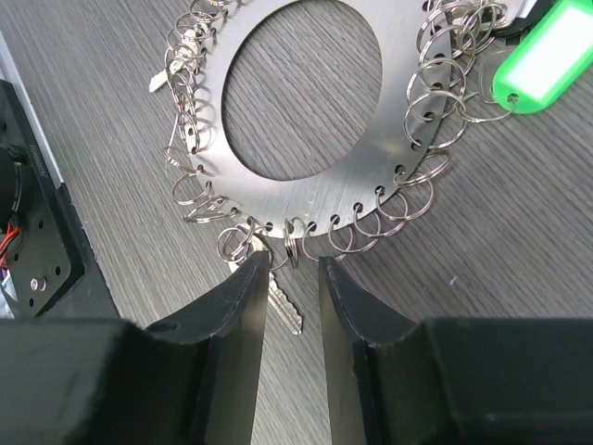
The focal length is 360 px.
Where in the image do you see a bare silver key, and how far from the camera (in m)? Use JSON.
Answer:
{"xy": [285, 311], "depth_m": 0.169}

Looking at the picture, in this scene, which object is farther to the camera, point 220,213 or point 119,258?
point 119,258

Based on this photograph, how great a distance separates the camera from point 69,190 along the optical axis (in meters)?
0.259

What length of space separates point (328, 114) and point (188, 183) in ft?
0.291

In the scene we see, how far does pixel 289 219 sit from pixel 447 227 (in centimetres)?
6.9

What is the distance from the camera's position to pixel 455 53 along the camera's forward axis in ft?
0.459

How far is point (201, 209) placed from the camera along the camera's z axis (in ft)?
0.648

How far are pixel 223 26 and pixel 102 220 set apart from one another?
0.144 metres

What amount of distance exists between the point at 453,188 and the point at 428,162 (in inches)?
0.56

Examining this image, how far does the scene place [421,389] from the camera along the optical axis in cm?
3.8

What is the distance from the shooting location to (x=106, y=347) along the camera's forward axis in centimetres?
3.3

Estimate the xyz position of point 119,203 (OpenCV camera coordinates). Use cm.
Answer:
(-11.4, -1.2, 23.1)

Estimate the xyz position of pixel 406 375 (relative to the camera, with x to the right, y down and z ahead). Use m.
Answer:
(0.013, 0.018, 0.042)

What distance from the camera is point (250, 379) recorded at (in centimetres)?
10.1

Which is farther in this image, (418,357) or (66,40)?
(66,40)

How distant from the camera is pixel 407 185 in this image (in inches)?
5.76

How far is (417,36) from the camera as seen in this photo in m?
0.147

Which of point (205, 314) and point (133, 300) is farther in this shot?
point (133, 300)
